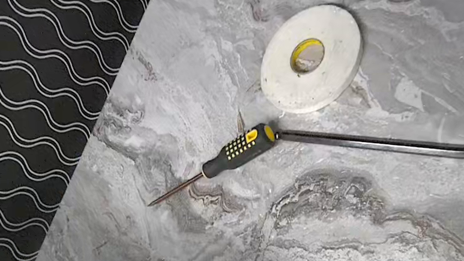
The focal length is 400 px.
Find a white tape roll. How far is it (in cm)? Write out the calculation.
Position in the image: (309, 67)
Edge pixels: (273, 103), (350, 14)
Size in the image = √((350 − 273)² + (103 − 14)²) = 118 px
Real size ≈ 12.0 cm
Distance from the camera = focal length × real size ÷ size in the image = 400 × 12.0 ÷ 118 = 40.7 cm
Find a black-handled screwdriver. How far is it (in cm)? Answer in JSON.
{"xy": [253, 142], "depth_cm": 42.3}
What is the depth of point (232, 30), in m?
0.533
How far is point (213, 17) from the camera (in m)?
0.564
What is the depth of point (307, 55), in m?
0.450
